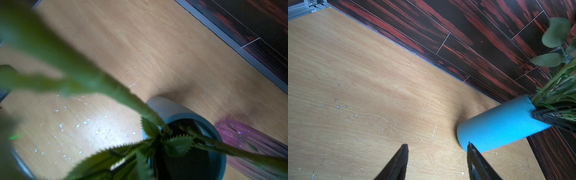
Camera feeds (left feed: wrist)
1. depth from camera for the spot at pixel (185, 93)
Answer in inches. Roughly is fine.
Close to 12 in.
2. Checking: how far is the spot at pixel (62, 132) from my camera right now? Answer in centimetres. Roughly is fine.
It's roughly 33 cm from the lens.
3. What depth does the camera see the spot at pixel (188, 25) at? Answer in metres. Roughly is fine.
Somewhere near 0.32 m.
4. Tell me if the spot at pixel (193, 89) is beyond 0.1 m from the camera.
Yep
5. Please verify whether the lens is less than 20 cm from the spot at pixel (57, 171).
Nope
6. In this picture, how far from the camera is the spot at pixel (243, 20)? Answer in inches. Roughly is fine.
Somewhere near 10 in.
